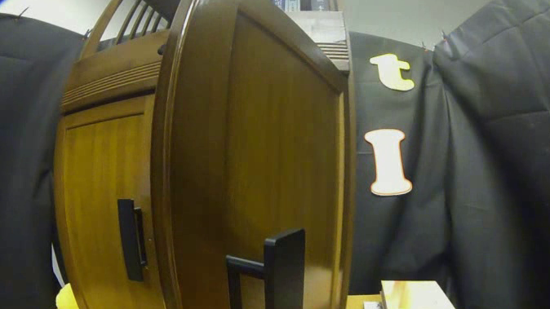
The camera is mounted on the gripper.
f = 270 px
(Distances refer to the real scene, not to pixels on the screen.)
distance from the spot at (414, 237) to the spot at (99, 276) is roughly 44.8 in
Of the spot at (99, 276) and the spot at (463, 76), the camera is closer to the spot at (99, 276).
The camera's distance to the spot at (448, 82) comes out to 39.6 in.
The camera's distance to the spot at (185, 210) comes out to 4.8 in.
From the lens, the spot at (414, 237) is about 38.1 in away.
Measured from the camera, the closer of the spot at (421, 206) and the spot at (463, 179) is the spot at (463, 179).
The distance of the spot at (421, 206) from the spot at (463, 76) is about 27.3 in.
